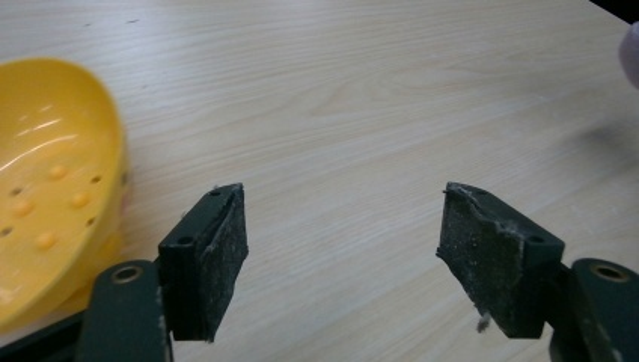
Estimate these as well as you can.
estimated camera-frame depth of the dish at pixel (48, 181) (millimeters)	141
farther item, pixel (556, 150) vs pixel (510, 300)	pixel (556, 150)
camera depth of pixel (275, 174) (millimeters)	204
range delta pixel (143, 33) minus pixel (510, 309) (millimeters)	193
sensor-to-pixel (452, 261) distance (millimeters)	95
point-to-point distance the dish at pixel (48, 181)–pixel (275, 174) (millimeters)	110
